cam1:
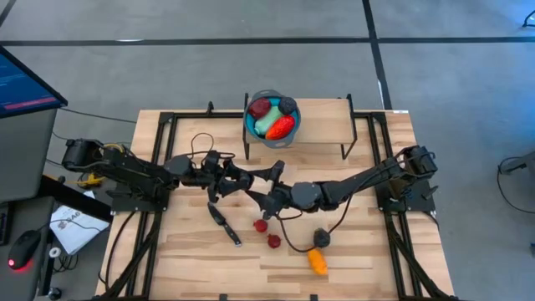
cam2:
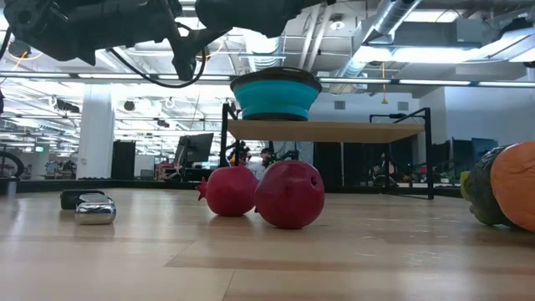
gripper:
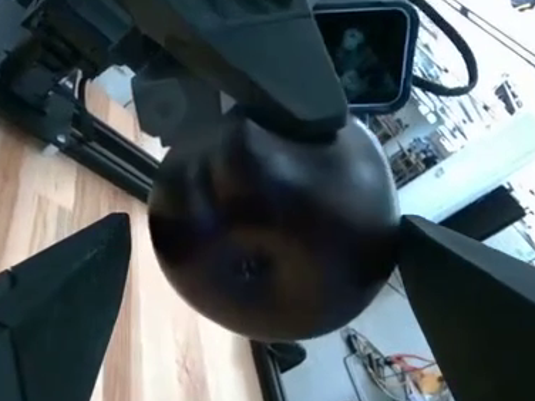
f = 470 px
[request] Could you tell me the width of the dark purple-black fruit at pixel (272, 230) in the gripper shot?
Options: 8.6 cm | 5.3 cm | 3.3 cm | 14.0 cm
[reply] 5.3 cm
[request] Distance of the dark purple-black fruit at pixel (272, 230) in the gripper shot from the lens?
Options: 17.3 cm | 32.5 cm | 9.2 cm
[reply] 9.2 cm
